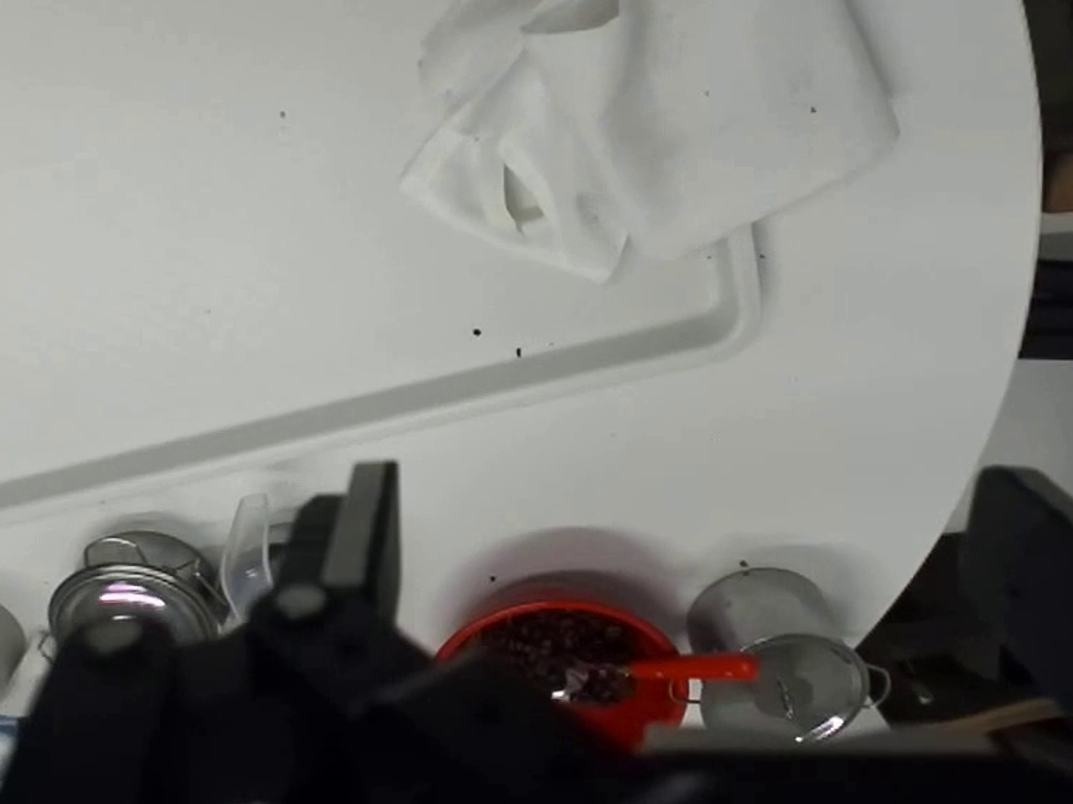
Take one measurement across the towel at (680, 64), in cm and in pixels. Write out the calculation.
Real span ~ 20.5 cm
Edges: (422, 143), (858, 10)
Apparent span = sqrt((858 - 422)**2 + (143 - 10)**2) = 456 px
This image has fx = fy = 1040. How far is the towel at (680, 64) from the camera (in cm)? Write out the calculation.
Depth = focal length * real span / apparent span = 1040 * 20.5 / 456 = 46.8 cm
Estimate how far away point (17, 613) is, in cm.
66.0
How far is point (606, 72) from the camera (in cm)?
42.3
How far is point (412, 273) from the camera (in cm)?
54.9
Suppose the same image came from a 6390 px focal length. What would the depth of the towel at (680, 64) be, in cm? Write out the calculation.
Depth = focal length * real span / apparent span = 6390 * 20.5 / 456 = 287.3 cm
